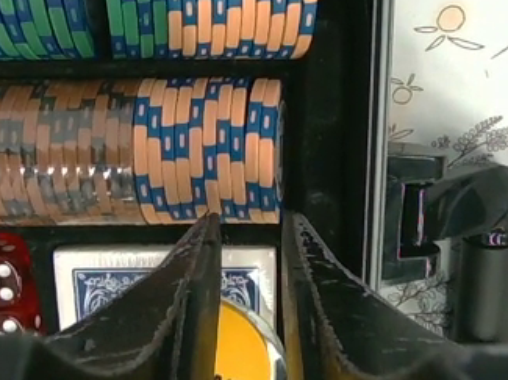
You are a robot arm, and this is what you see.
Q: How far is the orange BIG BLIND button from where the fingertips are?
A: 0.048 m.
